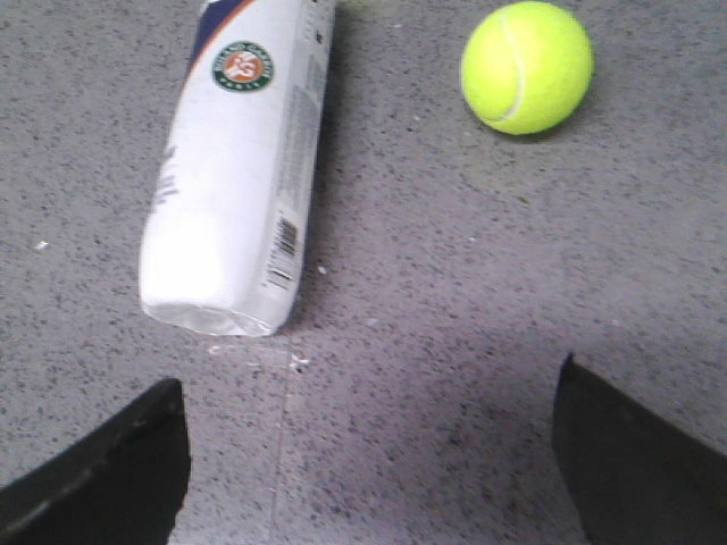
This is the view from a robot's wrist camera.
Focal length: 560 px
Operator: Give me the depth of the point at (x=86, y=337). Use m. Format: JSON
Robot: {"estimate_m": 0.304}
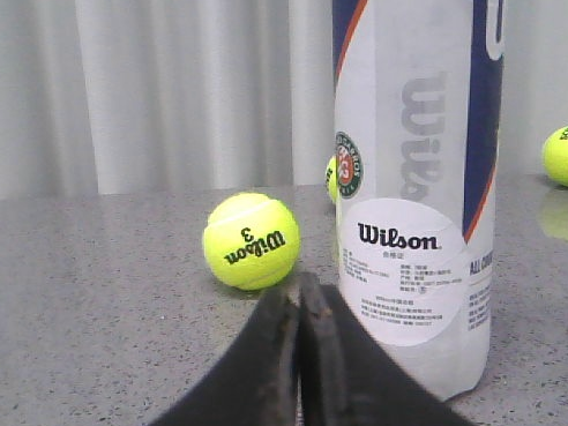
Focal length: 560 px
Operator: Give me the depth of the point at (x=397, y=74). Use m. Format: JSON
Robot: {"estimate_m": 0.224}
